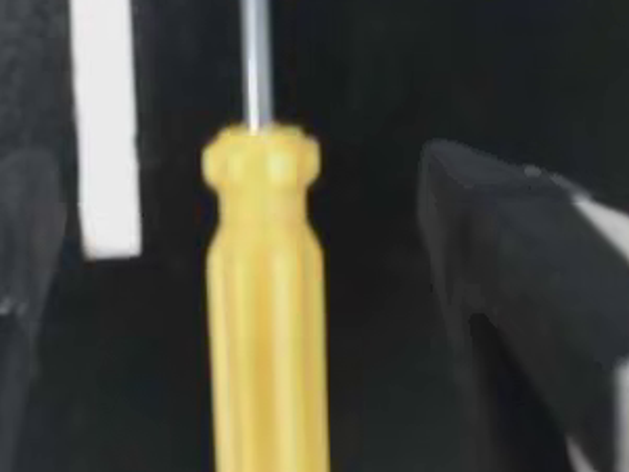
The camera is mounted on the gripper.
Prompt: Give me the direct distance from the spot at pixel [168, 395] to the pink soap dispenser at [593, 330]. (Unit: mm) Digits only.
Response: not in view

Prompt: how far away is the screwdriver at [268, 358] from the camera in this shot
(Unit: mm) Digits only.
Response: 205

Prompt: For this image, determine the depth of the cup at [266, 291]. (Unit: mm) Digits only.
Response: cup not visible

